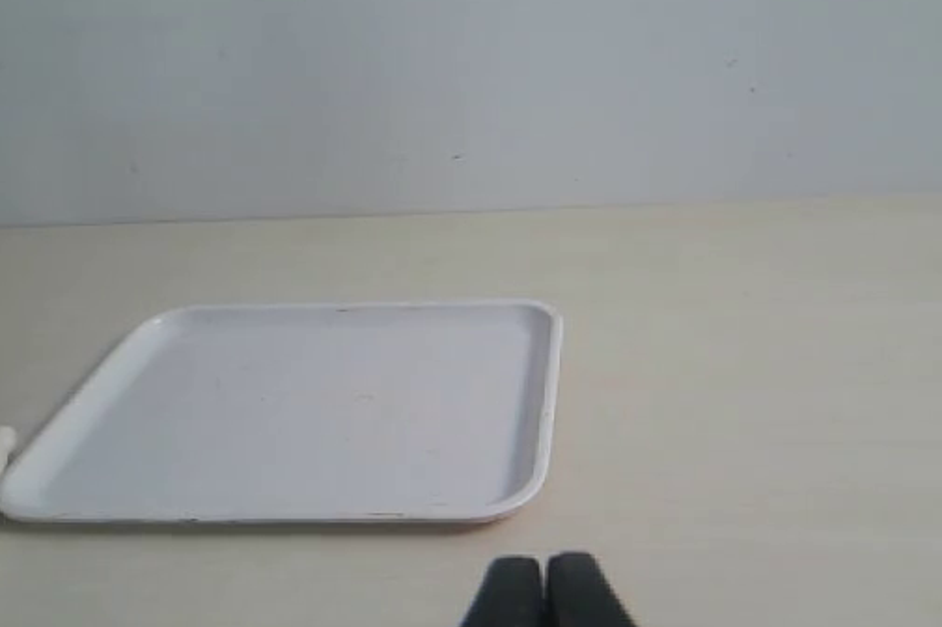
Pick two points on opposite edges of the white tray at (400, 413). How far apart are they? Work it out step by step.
Real size: about 25.9 cm
Edge pixels: (60, 411), (553, 411)
Apparent size = 553 - 60 = 493 px
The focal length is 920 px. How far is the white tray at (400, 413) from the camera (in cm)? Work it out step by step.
Depth = focal length * real size / apparent size = 920 * 25.9 / 493 = 48.3 cm
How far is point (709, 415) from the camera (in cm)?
45.8
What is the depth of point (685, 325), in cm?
53.2
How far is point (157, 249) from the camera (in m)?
0.670
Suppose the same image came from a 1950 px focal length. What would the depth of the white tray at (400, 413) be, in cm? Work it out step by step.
Depth = focal length * real size / apparent size = 1950 * 25.9 / 493 = 102.4 cm
